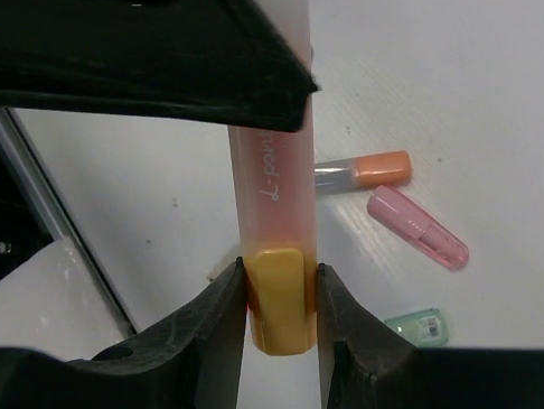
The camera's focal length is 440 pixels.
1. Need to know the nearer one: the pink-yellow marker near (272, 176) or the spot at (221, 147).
The pink-yellow marker near (272, 176)
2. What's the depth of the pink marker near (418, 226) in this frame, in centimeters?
32.2 cm
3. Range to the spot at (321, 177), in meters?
0.348 m
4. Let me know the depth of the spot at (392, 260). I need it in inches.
13.1 in
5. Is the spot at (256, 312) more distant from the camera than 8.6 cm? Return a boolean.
True
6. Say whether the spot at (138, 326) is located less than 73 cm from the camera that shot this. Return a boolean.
True
